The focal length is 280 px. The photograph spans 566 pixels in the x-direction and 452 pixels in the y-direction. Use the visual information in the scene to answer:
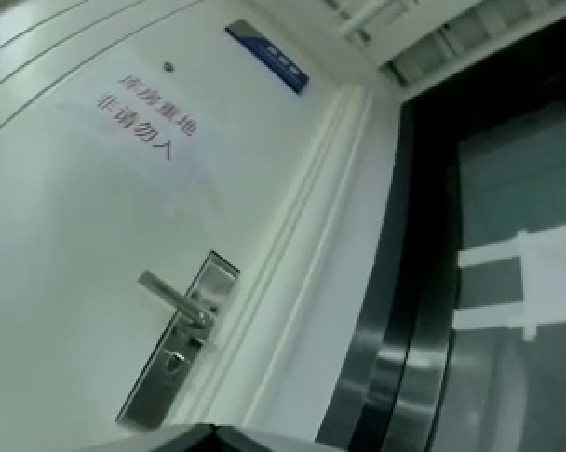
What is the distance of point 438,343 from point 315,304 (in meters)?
0.310

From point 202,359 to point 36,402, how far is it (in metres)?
0.266

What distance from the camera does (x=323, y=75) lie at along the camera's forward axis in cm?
92.5

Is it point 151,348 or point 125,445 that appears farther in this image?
point 151,348

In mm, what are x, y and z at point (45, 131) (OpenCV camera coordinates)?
(-375, -176, 358)

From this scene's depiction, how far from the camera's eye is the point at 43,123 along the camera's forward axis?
0.359 metres

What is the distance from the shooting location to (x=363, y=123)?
88.9cm

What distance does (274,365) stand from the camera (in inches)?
17.35

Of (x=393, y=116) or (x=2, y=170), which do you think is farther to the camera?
(x=393, y=116)

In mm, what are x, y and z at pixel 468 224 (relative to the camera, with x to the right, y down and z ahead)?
(513, -20, 750)

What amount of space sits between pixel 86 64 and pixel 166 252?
0.406m

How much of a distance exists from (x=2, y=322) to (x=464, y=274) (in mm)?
926

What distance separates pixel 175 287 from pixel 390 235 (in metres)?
0.587

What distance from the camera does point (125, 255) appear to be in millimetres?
392

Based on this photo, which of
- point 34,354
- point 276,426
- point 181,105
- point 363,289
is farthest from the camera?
point 363,289

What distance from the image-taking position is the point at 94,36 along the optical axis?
46.1 centimetres

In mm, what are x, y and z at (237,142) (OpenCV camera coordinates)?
(-93, -182, 602)

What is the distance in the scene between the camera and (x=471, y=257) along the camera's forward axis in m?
0.674

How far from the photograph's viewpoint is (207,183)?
1.724 ft

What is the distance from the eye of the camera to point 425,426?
0.469 meters

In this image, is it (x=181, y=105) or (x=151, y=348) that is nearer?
(x=151, y=348)

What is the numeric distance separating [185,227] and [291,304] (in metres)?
0.237

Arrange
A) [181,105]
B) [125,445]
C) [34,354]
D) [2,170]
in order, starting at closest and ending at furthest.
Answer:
[125,445]
[34,354]
[2,170]
[181,105]
